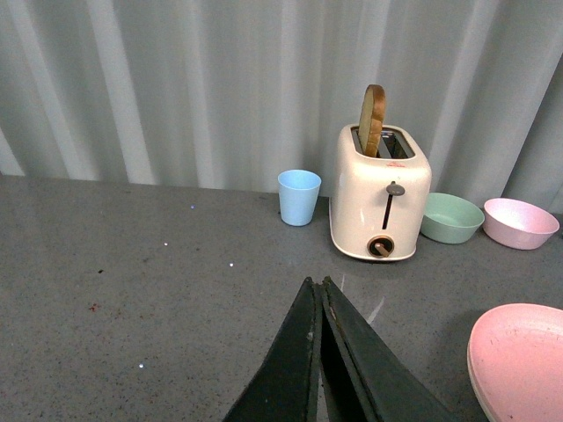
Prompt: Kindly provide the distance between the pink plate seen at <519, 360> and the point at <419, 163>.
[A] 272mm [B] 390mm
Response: A

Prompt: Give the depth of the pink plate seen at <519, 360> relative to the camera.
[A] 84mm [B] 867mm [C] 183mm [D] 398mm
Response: D

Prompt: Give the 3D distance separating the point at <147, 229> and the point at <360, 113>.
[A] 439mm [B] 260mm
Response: A

